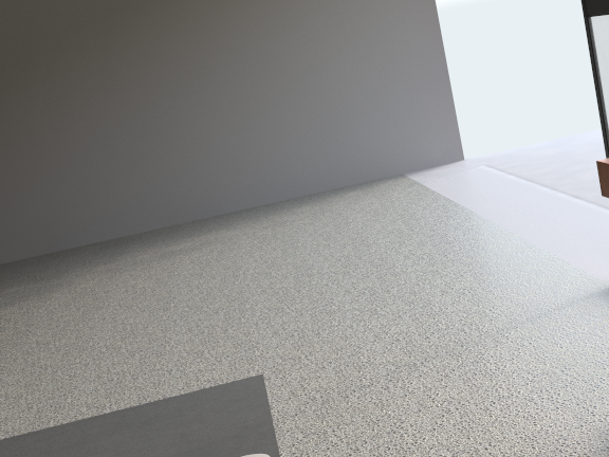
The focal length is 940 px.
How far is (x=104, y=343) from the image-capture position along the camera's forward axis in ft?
13.7

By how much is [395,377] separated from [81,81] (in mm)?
4340

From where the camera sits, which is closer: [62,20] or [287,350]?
[287,350]

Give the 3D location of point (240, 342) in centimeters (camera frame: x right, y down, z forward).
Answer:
(-25, 45, 376)

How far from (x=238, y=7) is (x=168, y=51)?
586mm

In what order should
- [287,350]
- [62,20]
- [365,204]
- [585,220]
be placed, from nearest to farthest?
[287,350], [585,220], [365,204], [62,20]

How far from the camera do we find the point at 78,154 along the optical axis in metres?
6.73

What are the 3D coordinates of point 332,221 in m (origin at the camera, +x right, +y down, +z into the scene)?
(0.17, -0.04, 5.77)

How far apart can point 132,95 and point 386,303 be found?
3482 mm

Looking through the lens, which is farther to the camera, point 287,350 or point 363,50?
point 363,50

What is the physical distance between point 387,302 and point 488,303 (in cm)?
47

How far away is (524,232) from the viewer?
177 inches

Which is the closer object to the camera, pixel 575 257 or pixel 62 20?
pixel 575 257

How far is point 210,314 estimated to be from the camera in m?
4.26

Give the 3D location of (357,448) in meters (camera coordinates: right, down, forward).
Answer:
(0.15, 0.60, 2.59)

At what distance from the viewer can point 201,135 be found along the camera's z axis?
6806mm

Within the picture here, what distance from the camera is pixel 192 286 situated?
4.88 metres

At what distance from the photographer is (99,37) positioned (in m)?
6.61

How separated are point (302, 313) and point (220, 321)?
15.5 inches

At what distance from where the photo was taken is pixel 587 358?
2834mm

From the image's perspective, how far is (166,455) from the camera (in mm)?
2831

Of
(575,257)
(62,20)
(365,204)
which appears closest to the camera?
(575,257)

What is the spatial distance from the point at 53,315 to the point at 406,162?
3.08m
